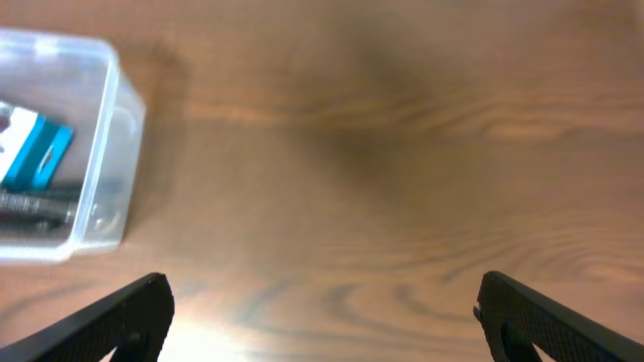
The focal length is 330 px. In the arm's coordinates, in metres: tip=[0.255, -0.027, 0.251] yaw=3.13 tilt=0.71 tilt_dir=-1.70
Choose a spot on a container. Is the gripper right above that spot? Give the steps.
Container: pixel (63, 79)
Spot straight below the gripper: (294, 279)
Offset right in the image ≈ -0.268 m
Offset up in the image ≈ 0.213 m
Image right, in the arm's axes = (cos(yaw), sin(yaw)) = (cos(3.13), sin(3.13)) = (-1.000, 0.012)
Image up, in the arm's axes = (-sin(yaw), cos(yaw)) = (-0.012, -1.000)
Move = offset right · image right + offset up · image up = -0.268 · (-1.000, 0.012) + 0.213 · (-0.012, -1.000) = (0.265, -0.216) m
Target = tip + move = (0.255, -0.027) + (0.265, -0.216) = (0.520, -0.243) m
Length of the move = √(0.265² + (-0.216)²) = 0.342 m
Lined up (within 0.02 m)? 0.342 ≥ 0.02, so no
